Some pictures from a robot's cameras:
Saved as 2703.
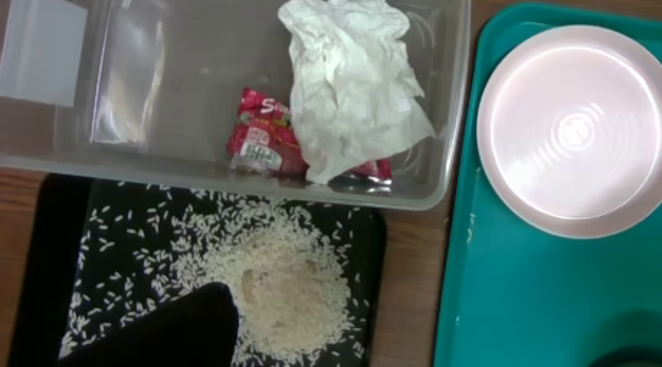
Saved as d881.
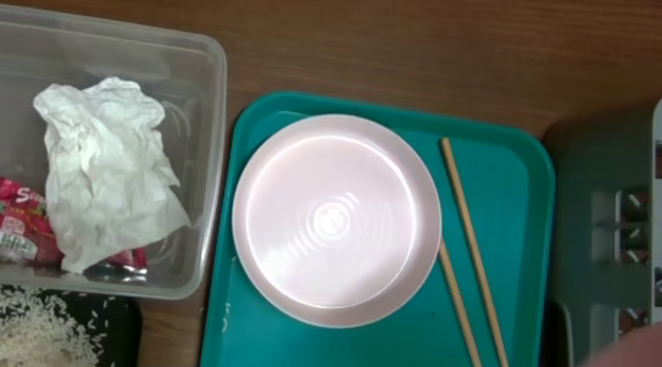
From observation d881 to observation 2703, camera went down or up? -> down
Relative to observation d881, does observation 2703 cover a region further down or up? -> down
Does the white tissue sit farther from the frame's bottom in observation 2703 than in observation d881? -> yes
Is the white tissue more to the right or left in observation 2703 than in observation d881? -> right
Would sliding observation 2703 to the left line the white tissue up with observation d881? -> yes
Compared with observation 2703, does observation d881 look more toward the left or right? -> right
